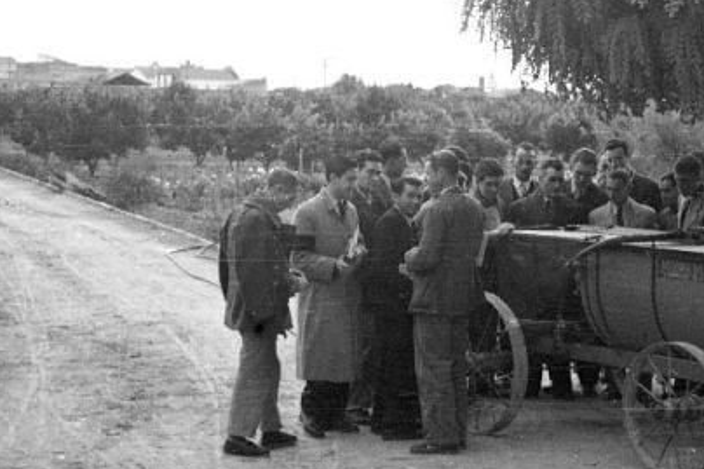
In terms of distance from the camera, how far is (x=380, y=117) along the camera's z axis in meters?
55.3

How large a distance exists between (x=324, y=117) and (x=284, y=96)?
17.8 metres

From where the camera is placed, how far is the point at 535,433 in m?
9.36

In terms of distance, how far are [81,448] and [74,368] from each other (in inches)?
124

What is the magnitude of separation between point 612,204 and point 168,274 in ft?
32.8

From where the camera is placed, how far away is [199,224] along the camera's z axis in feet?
88.0

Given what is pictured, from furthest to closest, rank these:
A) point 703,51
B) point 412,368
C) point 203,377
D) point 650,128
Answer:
point 650,128, point 203,377, point 412,368, point 703,51

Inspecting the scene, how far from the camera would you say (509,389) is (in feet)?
31.2

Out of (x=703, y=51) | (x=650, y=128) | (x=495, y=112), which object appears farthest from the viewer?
(x=495, y=112)

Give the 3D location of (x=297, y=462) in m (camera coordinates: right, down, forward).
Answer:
(-0.34, 1.43, 8.48)

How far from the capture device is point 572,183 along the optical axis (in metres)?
10.6

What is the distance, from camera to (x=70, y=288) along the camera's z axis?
17.5 m

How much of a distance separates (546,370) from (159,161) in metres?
27.8

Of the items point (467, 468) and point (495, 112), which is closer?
point (467, 468)

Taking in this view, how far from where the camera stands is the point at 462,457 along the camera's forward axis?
8615mm

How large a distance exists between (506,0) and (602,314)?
2.14m

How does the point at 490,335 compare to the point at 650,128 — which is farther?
the point at 650,128

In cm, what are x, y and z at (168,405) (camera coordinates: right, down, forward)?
(-139, 129, 1032)

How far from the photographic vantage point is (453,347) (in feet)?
28.6

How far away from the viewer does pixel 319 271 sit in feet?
29.4

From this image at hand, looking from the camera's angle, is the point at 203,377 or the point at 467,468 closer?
the point at 467,468

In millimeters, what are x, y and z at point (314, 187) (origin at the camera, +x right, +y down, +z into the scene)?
(-906, -1151, 32563)

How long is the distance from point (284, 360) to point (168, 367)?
110 cm
